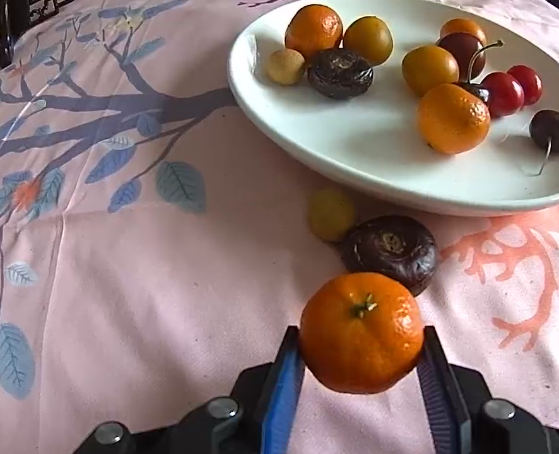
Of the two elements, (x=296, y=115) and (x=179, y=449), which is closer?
(x=179, y=449)

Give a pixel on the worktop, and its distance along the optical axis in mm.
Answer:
(107, 310), 162 mm

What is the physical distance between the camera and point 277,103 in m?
0.228

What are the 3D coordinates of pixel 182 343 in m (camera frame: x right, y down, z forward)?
(-0.042, 0.047, 0.152)

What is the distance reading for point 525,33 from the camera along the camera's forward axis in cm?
33.0

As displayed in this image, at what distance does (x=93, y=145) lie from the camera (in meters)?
0.231

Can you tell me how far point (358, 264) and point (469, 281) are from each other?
56 millimetres

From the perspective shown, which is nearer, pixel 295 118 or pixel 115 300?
pixel 115 300

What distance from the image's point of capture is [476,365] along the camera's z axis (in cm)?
13.9

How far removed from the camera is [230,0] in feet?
1.160

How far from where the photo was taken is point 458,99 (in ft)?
0.582

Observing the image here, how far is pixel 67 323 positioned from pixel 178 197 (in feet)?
0.283

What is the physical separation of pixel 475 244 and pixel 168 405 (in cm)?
15.9

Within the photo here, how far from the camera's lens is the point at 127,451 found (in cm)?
6.8

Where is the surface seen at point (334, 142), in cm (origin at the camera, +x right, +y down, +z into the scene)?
(3.0, -4.7, 21.0)

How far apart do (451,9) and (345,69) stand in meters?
0.162

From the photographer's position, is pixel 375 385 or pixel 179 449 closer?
pixel 179 449

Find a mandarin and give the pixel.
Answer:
[361, 333]

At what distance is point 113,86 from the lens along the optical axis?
10.80 inches
